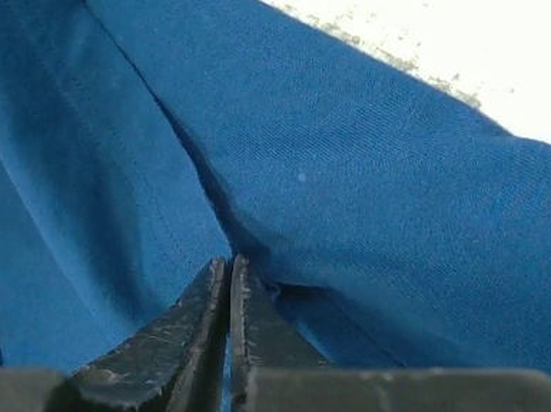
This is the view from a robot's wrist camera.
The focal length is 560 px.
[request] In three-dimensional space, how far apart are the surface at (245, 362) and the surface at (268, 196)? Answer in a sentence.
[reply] Measured point to point, the surface at (245, 362) and the surface at (268, 196) are 72 mm apart.
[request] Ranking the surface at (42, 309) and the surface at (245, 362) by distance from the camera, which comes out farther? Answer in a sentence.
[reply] For the surface at (42, 309) versus the surface at (245, 362), the deeper object is the surface at (42, 309).
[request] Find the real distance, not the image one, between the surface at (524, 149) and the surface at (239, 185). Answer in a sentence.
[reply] The real-world distance between the surface at (524, 149) and the surface at (239, 185) is approximately 72 mm.
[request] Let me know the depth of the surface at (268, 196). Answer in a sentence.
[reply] The surface at (268, 196) appears at a camera distance of 149 mm.
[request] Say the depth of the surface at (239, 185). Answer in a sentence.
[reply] From the lens, the surface at (239, 185) is about 155 mm away.
